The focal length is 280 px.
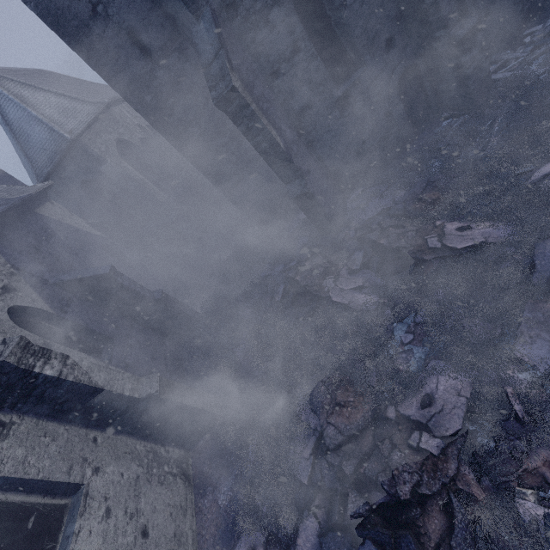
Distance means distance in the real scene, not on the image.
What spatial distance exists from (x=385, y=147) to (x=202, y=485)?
428 inches

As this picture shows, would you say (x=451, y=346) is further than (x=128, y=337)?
No

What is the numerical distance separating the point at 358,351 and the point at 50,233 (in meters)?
12.4

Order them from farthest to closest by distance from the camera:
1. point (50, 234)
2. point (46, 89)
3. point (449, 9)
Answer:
1. point (46, 89)
2. point (50, 234)
3. point (449, 9)

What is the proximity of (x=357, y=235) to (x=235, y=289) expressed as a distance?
5060mm

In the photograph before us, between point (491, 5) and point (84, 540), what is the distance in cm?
1570

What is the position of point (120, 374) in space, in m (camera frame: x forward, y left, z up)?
(6.46, 3.62, -2.33)

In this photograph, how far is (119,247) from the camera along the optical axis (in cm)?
1453

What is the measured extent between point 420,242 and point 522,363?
276cm

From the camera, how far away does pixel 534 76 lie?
662 centimetres

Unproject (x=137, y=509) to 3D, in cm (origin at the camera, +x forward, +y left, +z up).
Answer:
(567, 284, -483)

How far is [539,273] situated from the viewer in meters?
4.49

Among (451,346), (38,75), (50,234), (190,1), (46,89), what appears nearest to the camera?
(451,346)

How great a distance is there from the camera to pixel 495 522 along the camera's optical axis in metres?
3.31

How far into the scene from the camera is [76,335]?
8.24 meters

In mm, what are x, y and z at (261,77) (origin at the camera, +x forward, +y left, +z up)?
(6750, 327, 4841)

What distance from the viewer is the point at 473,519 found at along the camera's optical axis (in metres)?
3.47

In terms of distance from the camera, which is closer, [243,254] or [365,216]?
[365,216]

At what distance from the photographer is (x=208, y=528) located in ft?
19.9

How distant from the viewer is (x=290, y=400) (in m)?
6.11

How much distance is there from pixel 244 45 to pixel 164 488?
10.5m

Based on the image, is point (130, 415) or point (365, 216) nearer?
point (130, 415)

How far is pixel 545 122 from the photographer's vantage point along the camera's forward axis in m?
5.88
